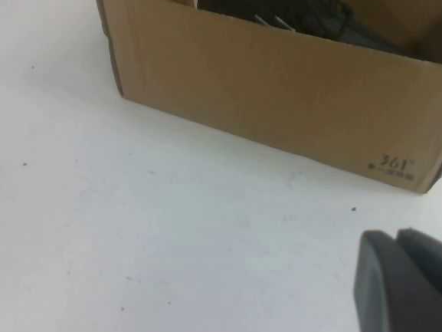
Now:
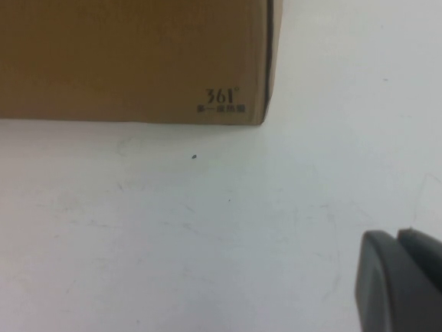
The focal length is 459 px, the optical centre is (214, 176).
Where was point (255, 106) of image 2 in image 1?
[424, 179]
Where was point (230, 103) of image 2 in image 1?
[400, 170]
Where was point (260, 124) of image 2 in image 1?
[423, 193]
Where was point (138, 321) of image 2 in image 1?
out of view
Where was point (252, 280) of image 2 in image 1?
out of view
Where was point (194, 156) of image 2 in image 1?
[353, 209]
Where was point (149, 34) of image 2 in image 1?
[347, 100]
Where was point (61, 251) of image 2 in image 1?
[233, 263]
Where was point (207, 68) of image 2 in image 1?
[391, 139]
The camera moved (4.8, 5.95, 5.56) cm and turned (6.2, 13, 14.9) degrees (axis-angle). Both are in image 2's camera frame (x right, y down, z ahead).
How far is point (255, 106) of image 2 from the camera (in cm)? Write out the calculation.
Same point in image 1: (424, 179)
Lens distortion: small
With the camera's turn undone = (424, 179) rotated by (-6.2, -13, -14.9) degrees = (310, 189)
Parallax in y = 189 - 106 = 83 px
Pixels from centre = 189 - 176 = 13 px
Depth = (focal length * move down - pixels from centre * move ahead) / parallax = (459 * 5.95 - 13 * 5.56) / 83 = (2731.05 - 72.28) / 83 = 2658.77 / 83 = 32.0 cm
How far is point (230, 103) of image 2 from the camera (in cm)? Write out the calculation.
Same point in image 1: (400, 170)
Lens distortion: small
With the camera's turn undone = (400, 170) rotated by (-6.2, -13, -14.9) degrees = (287, 186)
Parallax in y = 186 - 103 = 83 px
Pixels from centre = 186 - 176 = 10 px
Depth = (focal length * move down - pixels from centre * move ahead) / parallax = (459 * 5.95 - 10 * 5.56) / 83 = (2731.05 - 55.6) / 83 = 2675.45 / 83 = 32.2 cm
